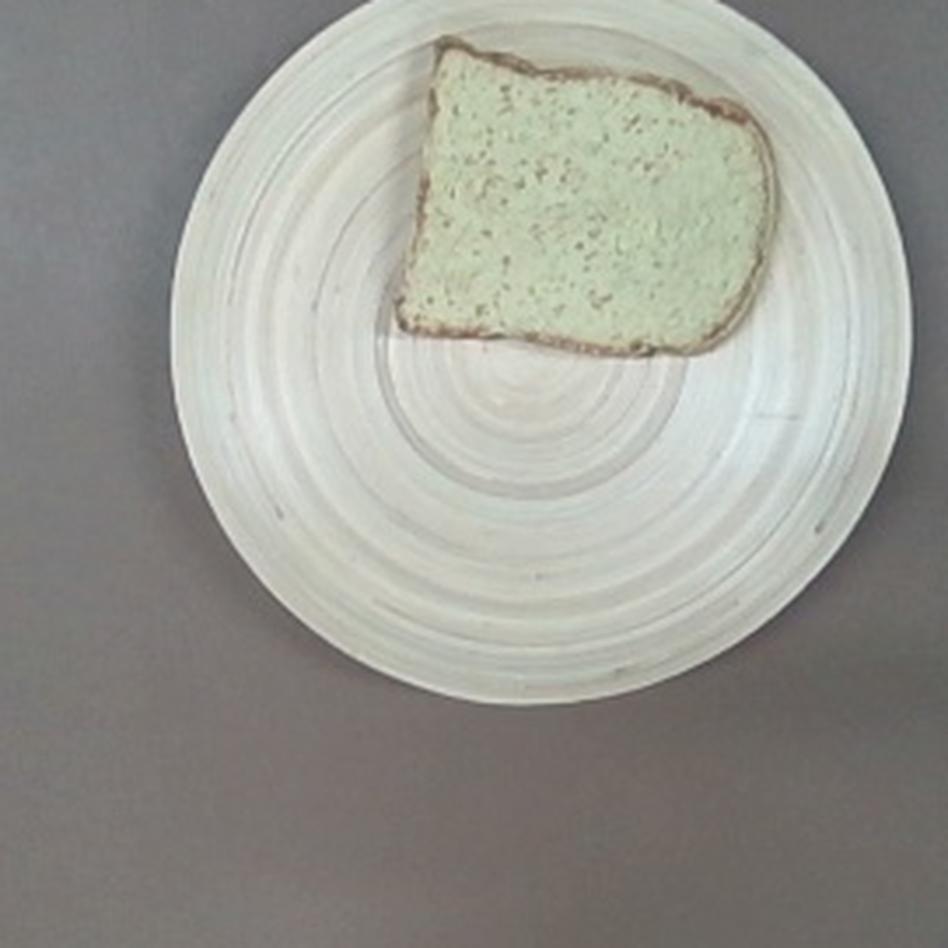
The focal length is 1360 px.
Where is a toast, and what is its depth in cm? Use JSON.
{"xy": [582, 201], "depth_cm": 54.6}
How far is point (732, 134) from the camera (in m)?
0.528
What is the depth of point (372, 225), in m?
0.574
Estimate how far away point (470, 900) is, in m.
0.649
